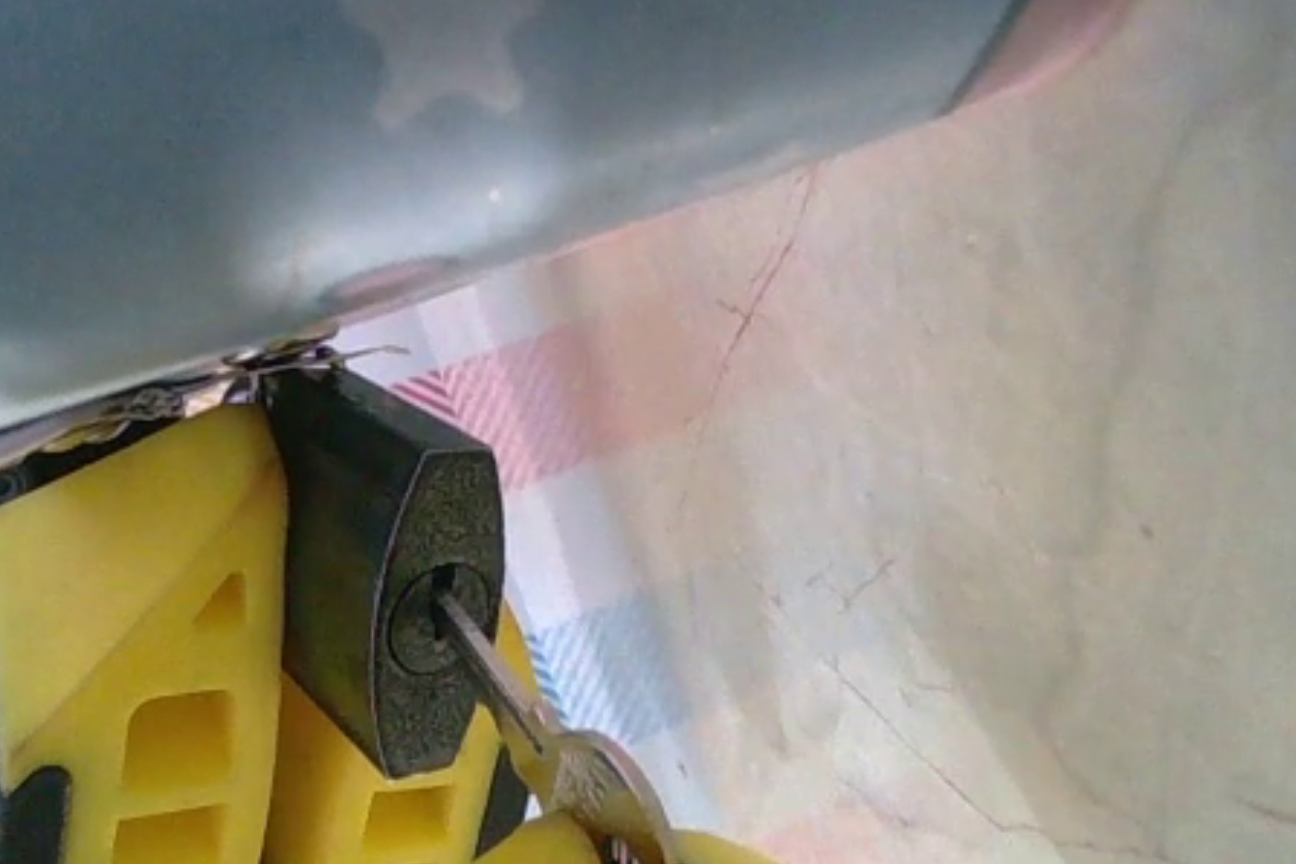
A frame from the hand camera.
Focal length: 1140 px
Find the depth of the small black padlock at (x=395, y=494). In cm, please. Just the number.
9.5

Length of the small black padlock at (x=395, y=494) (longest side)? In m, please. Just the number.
0.035

